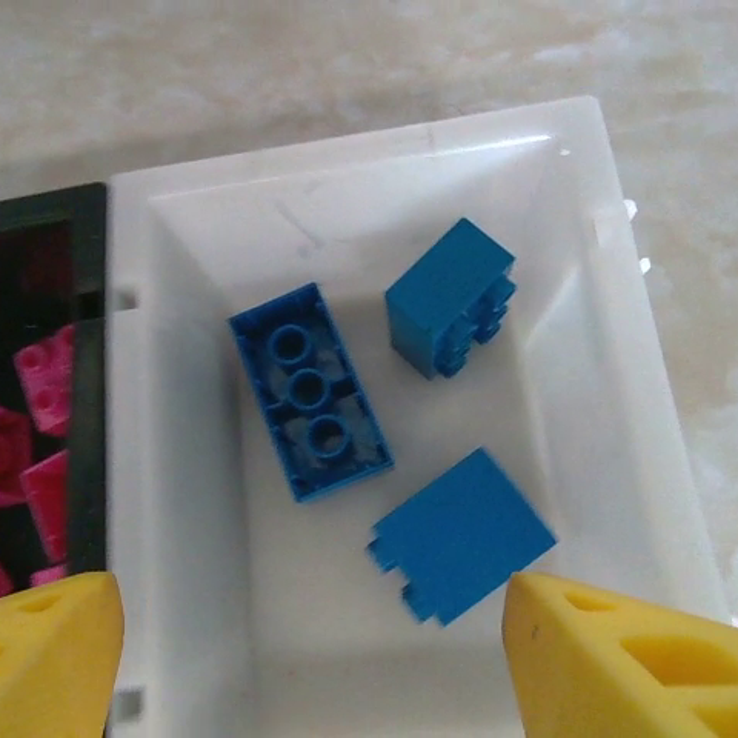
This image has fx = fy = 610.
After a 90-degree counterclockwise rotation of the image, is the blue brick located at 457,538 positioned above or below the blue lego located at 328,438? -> Above.
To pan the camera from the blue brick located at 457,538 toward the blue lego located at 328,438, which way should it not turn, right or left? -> Right.
